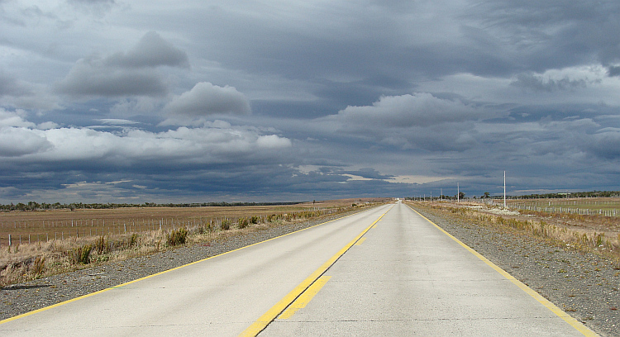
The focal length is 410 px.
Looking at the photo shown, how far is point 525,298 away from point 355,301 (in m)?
2.81

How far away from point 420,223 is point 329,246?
17.6 metres

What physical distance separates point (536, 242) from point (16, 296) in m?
16.5

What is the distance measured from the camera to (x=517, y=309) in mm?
6020

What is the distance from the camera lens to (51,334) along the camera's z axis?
5.11m

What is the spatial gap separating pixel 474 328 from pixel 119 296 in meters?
5.83

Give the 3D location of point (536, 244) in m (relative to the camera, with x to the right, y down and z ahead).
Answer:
(8.37, 2.82, 15.16)

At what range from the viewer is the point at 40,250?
21.3 m

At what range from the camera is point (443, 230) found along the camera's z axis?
23.2 m

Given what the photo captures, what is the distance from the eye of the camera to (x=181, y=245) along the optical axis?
1694 cm

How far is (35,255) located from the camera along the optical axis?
1894cm

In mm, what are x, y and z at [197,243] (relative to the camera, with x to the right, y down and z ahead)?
(-4944, 3278, 18016)

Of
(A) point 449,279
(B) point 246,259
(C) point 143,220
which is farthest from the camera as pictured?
(C) point 143,220

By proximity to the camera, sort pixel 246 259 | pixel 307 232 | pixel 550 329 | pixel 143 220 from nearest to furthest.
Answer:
pixel 550 329 < pixel 246 259 < pixel 307 232 < pixel 143 220

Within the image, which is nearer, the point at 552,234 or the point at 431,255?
the point at 431,255

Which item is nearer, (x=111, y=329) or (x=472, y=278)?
(x=111, y=329)

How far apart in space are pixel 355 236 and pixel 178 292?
12.8 metres

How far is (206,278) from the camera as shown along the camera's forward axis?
28.8 feet

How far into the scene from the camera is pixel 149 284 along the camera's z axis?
8352 millimetres

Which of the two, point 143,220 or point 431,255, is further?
point 143,220

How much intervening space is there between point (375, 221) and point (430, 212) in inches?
1083

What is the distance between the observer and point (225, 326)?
17.2 ft

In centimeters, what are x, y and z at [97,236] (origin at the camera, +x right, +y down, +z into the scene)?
(-1691, 542, 3266)
